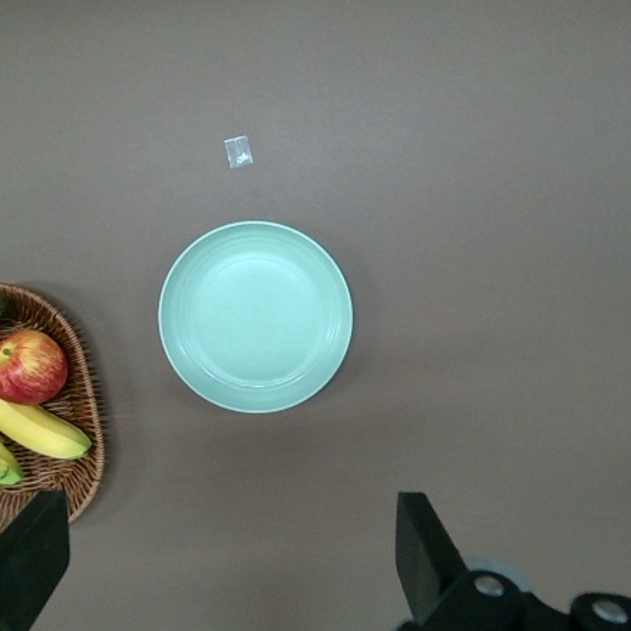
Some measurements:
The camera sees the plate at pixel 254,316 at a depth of 586 millimeters.
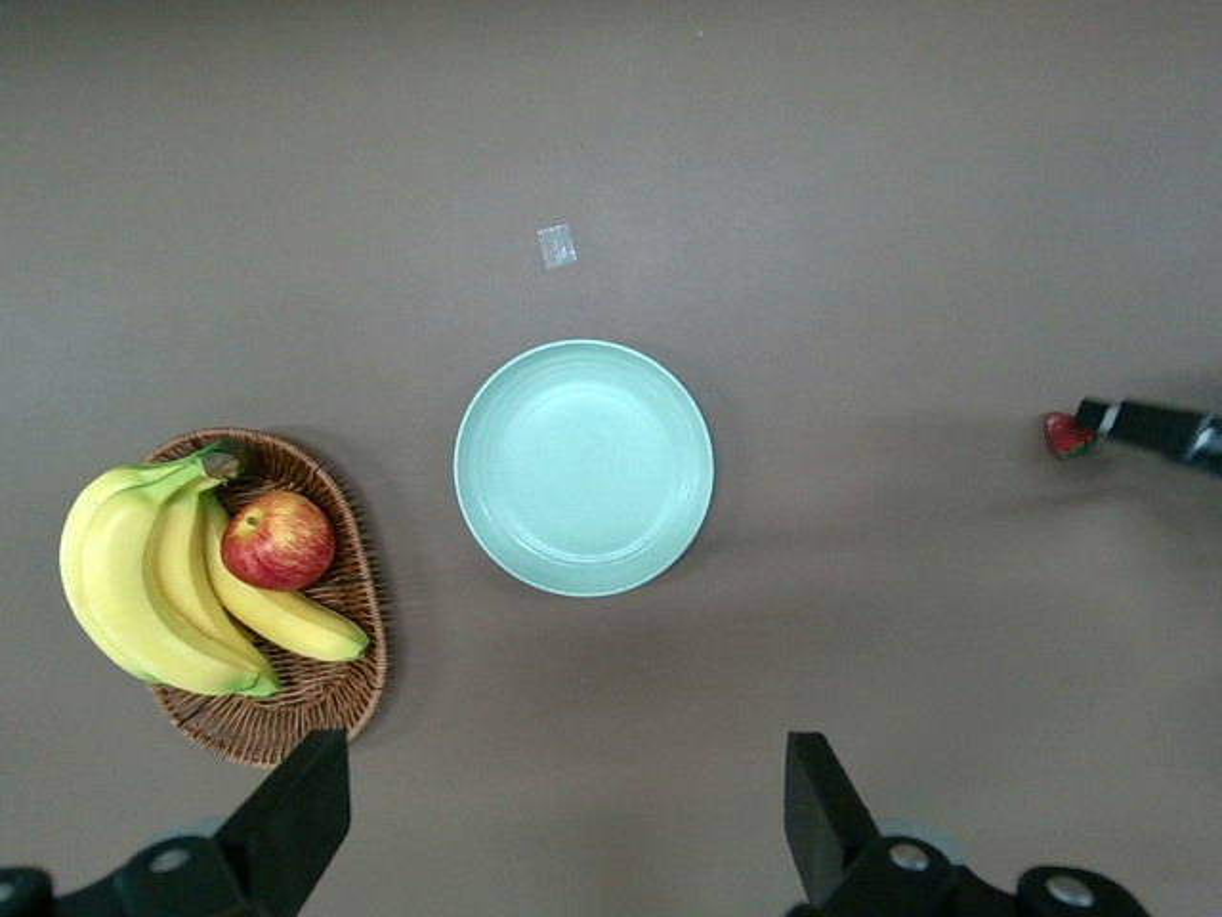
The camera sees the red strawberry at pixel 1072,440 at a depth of 537 millimeters.
